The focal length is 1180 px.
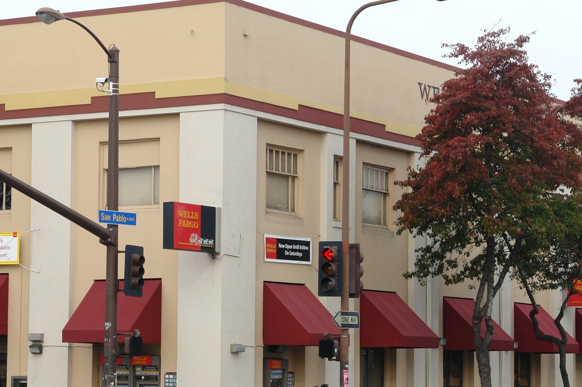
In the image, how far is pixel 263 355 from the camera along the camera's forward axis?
30.6m

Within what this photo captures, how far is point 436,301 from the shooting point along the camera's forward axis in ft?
120

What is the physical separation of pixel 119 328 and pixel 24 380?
400cm

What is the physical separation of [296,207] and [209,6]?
19.4ft

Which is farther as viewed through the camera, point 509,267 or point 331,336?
point 509,267

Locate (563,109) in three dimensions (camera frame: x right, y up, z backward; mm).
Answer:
(7493, 2296, -33197)

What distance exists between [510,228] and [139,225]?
31.5 feet

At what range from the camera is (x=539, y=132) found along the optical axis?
31442 millimetres

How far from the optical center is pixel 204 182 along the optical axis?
96.7 ft

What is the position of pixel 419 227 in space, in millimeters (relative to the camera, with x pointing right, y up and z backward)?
(3539, -949, -33004)

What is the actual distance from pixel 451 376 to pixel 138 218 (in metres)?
12.6

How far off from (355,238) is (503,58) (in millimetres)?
6429

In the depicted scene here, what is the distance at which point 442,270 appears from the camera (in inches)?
1320

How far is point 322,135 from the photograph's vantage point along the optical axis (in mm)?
32803

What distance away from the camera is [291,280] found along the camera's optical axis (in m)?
31.3

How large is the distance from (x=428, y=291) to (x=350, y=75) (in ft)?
23.9

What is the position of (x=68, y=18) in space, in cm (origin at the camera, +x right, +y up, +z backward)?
(-485, 383, -2561)

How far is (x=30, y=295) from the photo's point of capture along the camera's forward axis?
1225 inches

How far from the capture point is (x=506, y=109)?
3110cm
